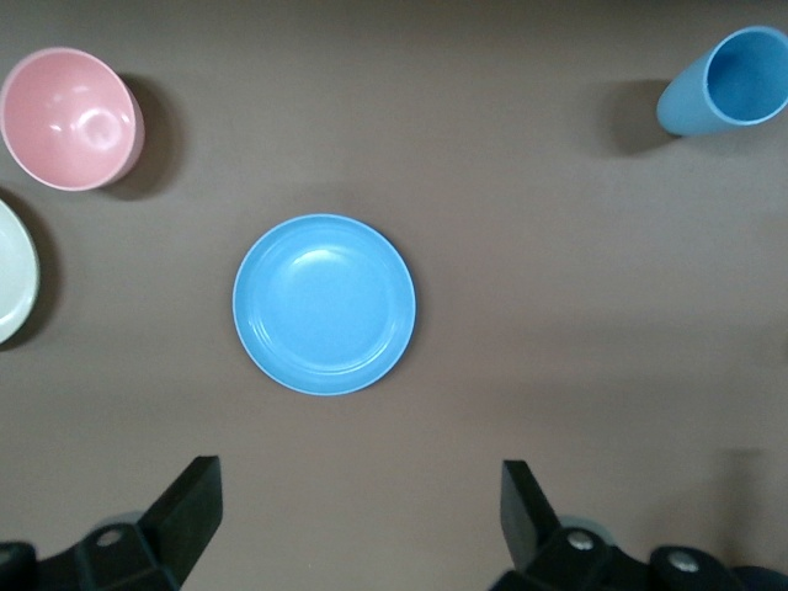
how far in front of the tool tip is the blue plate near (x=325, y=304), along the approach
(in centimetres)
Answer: About 38 centimeters
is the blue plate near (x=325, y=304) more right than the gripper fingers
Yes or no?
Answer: No
